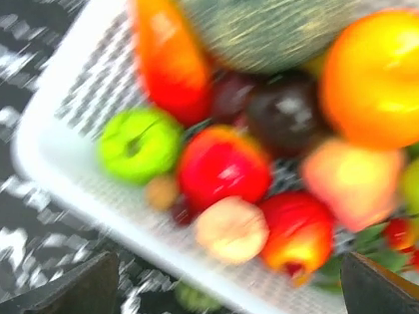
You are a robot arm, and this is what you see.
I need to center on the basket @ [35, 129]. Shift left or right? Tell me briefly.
left
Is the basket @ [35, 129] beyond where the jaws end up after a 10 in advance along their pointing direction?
Nope
